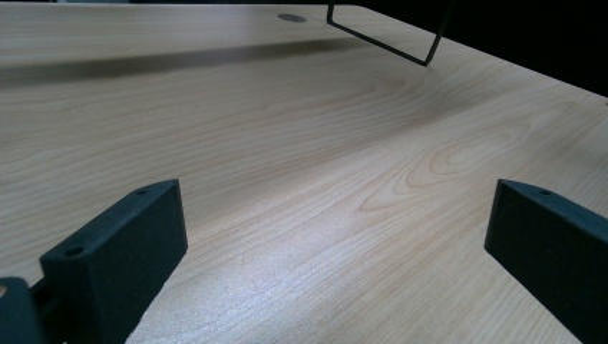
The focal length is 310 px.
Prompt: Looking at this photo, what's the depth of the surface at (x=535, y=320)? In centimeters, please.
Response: It's 12 cm away.

